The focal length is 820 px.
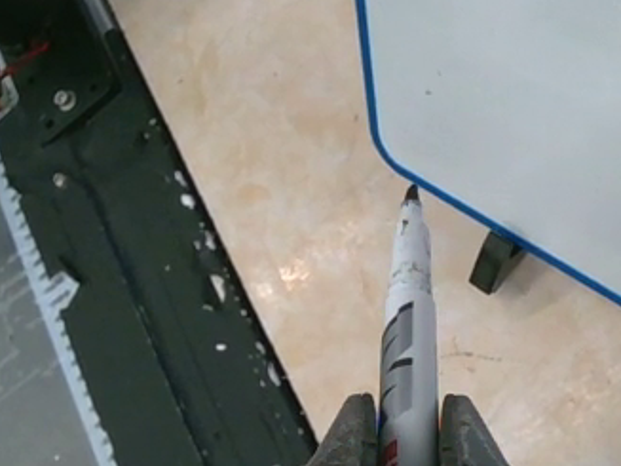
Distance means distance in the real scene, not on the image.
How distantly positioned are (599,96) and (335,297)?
209 mm

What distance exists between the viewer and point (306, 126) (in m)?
0.493

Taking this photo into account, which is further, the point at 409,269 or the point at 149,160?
the point at 149,160

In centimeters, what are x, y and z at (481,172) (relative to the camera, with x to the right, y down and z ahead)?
(7.5, -2.6, 35.4)

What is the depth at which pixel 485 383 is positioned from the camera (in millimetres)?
402

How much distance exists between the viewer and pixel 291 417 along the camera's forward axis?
1.481 ft

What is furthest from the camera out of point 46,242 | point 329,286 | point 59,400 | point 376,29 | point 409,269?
point 46,242

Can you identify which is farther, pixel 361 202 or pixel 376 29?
pixel 361 202

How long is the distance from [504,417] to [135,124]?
306mm

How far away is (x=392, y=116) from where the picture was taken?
0.376 m

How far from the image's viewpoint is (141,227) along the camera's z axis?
1.749 feet

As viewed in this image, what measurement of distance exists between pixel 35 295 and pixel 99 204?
0.073 metres

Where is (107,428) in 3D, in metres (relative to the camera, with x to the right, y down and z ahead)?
(-0.119, 0.118, 0.505)

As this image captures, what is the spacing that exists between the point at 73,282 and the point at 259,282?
0.134m

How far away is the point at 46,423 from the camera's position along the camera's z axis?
1.737 ft

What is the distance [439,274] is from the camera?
0.429 metres

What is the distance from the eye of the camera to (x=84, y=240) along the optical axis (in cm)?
55.0

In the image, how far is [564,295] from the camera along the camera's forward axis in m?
0.392

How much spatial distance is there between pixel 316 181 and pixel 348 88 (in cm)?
5.7

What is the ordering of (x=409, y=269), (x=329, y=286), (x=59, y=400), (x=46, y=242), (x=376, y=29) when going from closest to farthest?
(x=409, y=269)
(x=376, y=29)
(x=329, y=286)
(x=59, y=400)
(x=46, y=242)

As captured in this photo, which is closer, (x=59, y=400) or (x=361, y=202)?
(x=361, y=202)

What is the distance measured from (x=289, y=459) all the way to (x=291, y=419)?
0.022m

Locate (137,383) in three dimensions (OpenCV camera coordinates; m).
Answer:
(-0.100, 0.090, 0.502)
